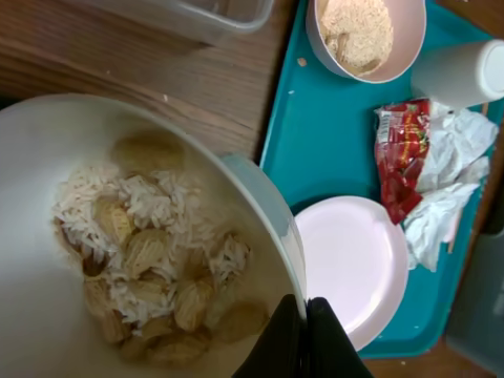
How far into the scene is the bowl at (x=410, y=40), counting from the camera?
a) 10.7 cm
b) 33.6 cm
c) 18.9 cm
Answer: b)
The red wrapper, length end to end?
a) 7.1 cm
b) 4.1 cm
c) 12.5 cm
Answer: c)
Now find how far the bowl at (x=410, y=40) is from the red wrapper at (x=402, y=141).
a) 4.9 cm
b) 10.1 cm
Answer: b)
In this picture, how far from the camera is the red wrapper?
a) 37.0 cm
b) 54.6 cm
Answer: a)
